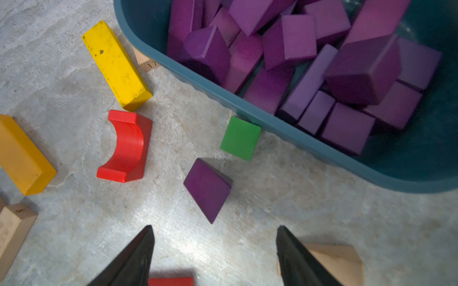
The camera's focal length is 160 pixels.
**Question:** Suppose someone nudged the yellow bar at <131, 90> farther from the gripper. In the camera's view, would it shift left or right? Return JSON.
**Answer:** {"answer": "left"}

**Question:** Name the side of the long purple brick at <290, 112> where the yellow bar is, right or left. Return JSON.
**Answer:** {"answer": "left"}

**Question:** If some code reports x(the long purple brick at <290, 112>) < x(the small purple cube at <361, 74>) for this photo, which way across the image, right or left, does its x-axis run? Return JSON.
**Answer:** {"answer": "right"}

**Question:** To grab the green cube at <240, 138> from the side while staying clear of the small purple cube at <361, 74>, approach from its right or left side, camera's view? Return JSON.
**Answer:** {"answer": "left"}

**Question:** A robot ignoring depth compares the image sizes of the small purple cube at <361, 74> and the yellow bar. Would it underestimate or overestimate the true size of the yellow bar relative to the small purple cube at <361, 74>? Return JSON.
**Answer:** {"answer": "underestimate"}

